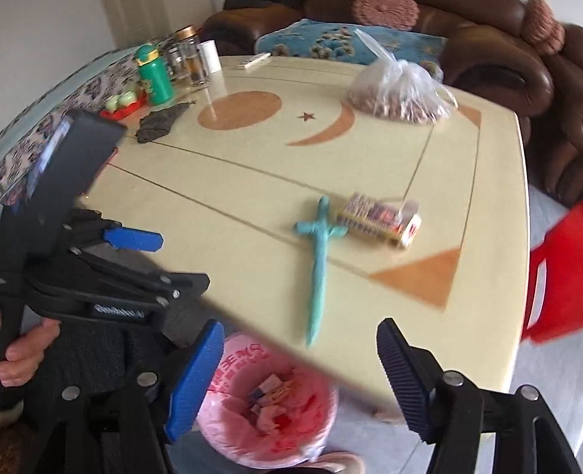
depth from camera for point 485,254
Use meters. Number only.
0.317
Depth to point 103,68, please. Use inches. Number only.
55.2
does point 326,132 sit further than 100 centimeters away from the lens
nope
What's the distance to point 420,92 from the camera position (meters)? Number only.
0.478
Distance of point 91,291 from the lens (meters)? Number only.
0.112
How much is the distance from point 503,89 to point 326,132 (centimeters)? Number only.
87.2
